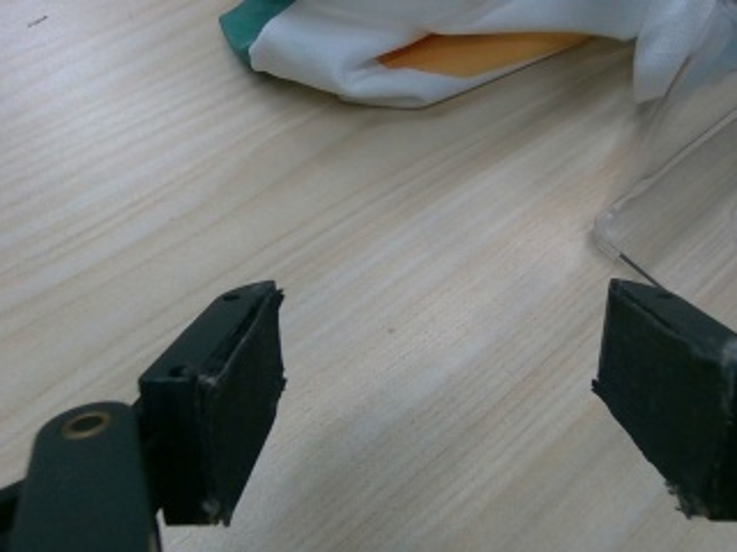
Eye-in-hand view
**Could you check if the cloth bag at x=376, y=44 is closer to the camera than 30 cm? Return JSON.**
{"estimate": true}

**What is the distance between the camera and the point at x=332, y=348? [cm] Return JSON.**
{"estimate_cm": 13.9}

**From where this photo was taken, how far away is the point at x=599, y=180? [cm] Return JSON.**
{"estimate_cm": 16.7}

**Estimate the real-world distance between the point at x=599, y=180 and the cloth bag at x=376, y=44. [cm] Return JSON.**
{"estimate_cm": 9.0}

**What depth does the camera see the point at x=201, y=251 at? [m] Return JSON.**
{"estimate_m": 0.158}

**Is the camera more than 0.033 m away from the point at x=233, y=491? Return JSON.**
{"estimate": true}

